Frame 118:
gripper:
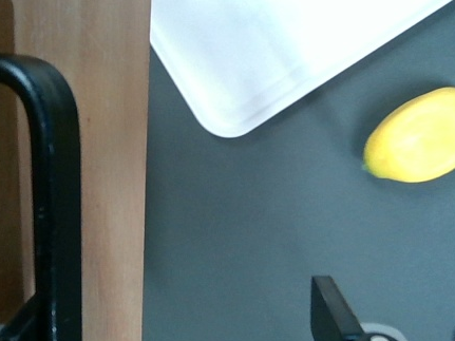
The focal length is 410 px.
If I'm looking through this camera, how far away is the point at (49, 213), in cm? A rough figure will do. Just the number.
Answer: 11
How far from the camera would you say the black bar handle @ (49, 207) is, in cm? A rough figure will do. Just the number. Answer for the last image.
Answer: 11
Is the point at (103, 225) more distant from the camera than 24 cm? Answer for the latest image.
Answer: no
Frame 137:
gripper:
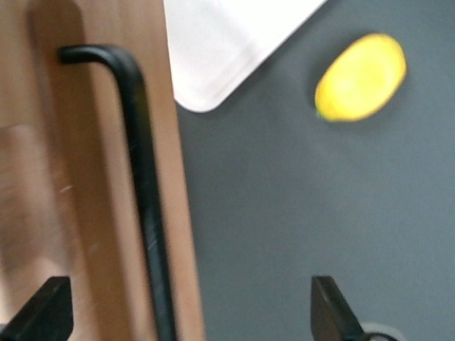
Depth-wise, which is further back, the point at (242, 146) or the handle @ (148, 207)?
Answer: point at (242, 146)
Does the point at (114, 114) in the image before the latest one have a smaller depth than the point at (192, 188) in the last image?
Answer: yes
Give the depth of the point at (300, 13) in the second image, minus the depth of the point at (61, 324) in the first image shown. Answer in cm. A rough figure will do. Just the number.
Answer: 25
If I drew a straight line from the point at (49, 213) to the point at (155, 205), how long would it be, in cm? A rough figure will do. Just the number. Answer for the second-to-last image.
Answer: 31
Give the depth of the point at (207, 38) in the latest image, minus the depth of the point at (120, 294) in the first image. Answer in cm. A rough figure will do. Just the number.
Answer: 19
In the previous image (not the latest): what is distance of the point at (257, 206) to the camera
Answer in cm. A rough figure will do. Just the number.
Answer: 38
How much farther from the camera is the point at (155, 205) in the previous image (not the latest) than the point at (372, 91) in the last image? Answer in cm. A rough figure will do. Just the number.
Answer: 8
